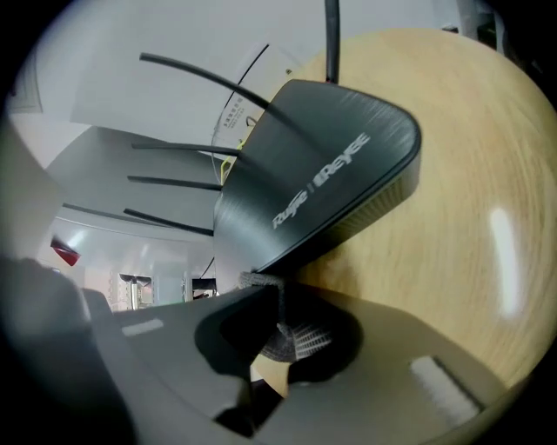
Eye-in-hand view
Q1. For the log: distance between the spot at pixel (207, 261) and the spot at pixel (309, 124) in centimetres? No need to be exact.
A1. 59 cm.

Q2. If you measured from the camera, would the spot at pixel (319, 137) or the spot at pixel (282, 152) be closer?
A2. The spot at pixel (319, 137).

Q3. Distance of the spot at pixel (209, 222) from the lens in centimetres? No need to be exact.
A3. 43 cm.

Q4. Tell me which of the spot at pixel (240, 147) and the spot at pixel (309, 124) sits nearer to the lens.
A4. The spot at pixel (309, 124).

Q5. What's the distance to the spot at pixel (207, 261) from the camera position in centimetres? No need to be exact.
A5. 51 cm.

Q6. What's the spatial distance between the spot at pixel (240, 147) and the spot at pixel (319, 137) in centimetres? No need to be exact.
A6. 28 cm.

